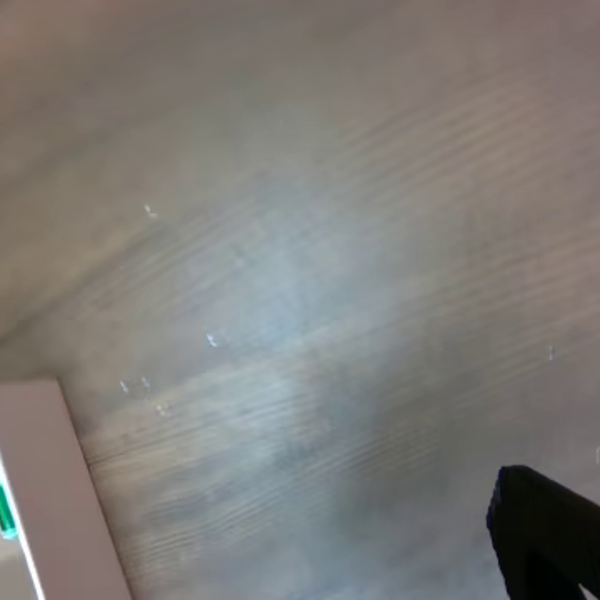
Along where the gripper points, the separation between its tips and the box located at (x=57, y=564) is 15 cm.
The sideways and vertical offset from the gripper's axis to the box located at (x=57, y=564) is 10 cm left and 21 cm down.
